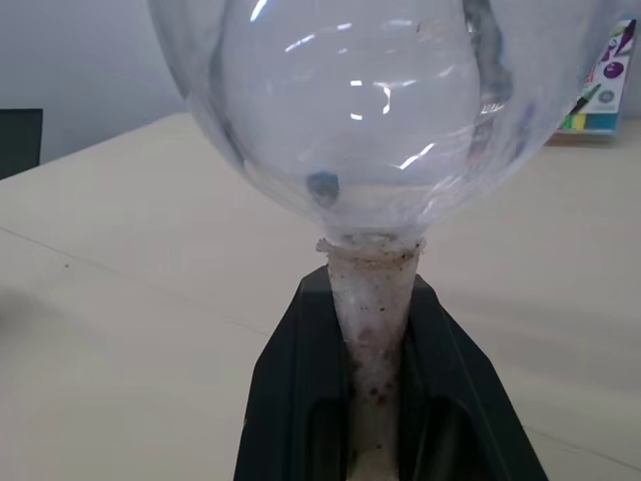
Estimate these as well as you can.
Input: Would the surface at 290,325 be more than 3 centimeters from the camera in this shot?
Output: Yep.
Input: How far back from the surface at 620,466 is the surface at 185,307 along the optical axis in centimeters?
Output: Around 11 centimeters.
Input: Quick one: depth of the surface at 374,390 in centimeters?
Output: Around 7 centimeters.
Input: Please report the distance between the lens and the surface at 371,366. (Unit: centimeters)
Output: Around 7 centimeters.
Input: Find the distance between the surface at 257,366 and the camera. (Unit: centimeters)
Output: Around 6 centimeters.
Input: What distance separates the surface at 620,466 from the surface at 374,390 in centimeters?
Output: Around 12 centimeters.
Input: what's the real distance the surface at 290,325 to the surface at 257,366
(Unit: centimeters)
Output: Around 1 centimeter.
